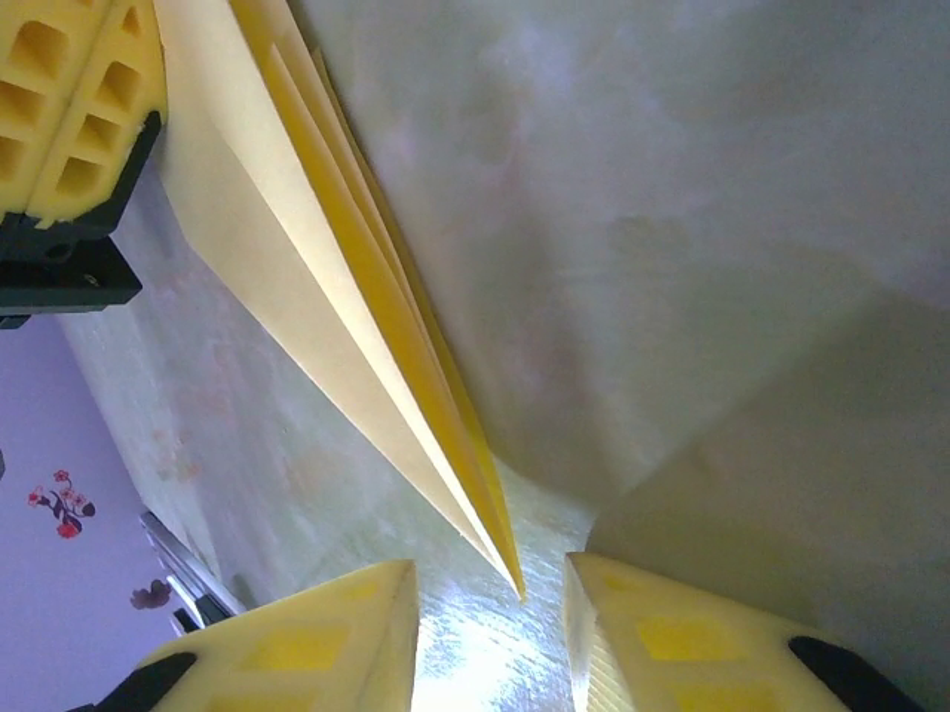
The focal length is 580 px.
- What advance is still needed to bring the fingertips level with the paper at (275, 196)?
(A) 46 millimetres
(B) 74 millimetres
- A
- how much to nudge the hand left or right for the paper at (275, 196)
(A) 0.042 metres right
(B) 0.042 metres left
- B
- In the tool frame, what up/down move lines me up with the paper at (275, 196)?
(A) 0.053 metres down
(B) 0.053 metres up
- B
